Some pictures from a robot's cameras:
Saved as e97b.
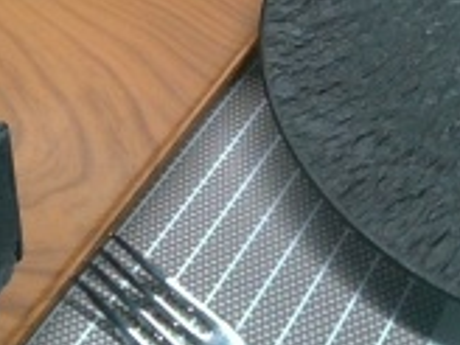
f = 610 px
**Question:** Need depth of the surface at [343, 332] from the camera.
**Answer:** 19.1cm

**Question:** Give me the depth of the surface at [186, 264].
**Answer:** 20.4cm

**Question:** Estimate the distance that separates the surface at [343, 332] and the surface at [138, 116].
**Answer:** 10.4cm

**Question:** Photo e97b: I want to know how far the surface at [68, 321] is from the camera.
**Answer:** 19.8cm

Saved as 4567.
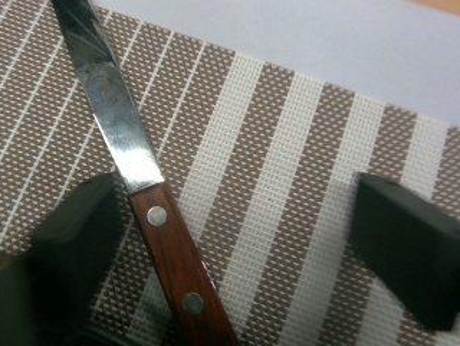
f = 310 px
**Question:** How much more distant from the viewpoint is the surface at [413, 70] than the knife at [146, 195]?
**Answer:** 2.6cm

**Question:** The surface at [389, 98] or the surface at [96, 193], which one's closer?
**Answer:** The surface at [96, 193]

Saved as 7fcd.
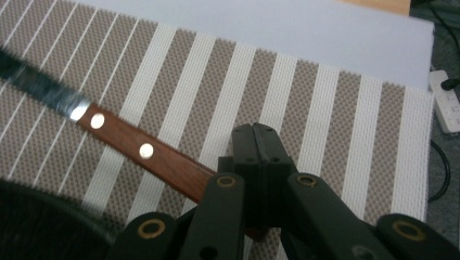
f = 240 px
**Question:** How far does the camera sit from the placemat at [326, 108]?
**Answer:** 11.9cm

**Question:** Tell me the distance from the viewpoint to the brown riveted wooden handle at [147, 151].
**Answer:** 8.5cm

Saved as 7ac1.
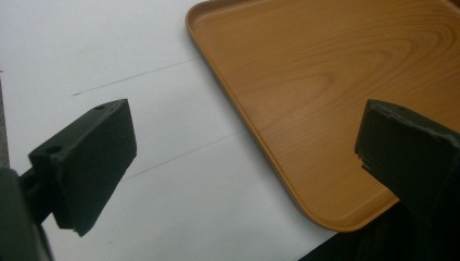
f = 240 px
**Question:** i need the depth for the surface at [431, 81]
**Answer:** 26.0cm

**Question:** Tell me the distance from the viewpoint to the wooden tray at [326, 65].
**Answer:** 25.3cm

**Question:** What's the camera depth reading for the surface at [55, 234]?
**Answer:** 16.0cm

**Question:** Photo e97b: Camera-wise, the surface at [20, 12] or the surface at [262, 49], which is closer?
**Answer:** The surface at [262, 49]

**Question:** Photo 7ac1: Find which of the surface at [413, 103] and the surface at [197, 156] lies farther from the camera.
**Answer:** The surface at [413, 103]

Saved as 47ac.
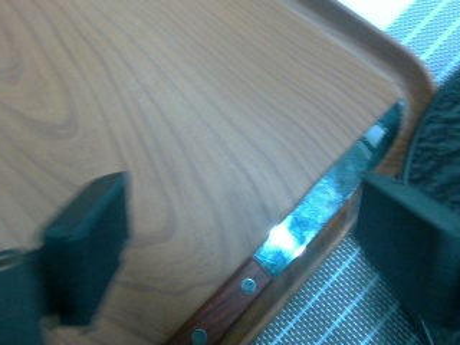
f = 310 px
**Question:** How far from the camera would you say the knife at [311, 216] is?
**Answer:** 14.4cm

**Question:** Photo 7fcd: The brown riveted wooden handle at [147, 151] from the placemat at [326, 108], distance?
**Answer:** 8.7cm

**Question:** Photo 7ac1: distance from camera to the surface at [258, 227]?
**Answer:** 17.6cm

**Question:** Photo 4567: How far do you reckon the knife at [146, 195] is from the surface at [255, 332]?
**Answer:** 5.4cm

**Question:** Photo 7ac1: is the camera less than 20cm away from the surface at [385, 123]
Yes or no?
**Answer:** Yes

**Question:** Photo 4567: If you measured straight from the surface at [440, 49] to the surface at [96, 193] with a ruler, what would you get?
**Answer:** 13.0cm

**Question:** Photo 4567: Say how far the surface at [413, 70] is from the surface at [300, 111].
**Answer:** 4.6cm

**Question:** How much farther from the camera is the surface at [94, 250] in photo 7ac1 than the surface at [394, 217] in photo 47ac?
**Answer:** 8.0cm

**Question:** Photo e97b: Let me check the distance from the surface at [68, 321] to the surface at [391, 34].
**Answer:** 15.0cm

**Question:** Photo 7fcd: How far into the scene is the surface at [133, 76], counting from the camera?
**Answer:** 12.3cm

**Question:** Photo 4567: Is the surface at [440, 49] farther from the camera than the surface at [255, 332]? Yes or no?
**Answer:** Yes

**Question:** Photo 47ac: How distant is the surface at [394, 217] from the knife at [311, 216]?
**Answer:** 6.6cm

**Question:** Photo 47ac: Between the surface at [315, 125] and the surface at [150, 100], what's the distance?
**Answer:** 8.4cm

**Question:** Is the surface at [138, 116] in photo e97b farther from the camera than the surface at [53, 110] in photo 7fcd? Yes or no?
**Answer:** Yes

